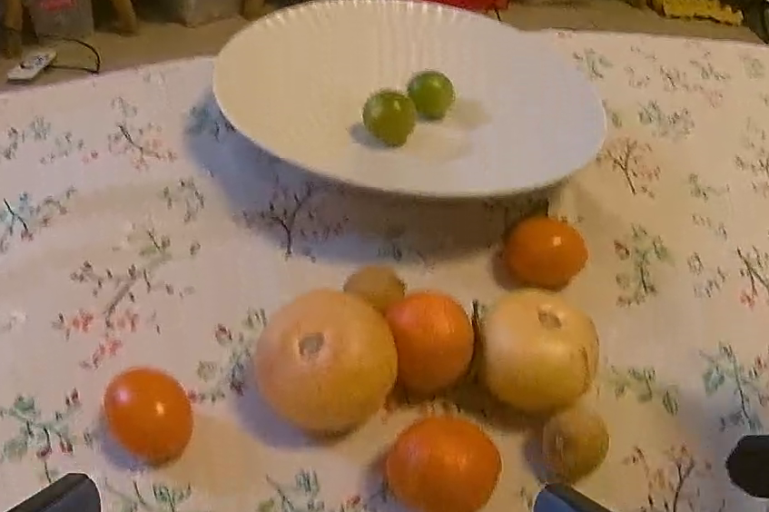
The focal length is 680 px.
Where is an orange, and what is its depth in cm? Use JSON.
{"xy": [443, 468], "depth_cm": 21.3}
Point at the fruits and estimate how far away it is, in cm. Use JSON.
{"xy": [429, 380], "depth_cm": 25.2}
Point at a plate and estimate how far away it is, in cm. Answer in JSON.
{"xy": [284, 72], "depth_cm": 37.4}
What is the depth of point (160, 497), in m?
0.231
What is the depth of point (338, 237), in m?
0.322
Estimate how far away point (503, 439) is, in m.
0.253
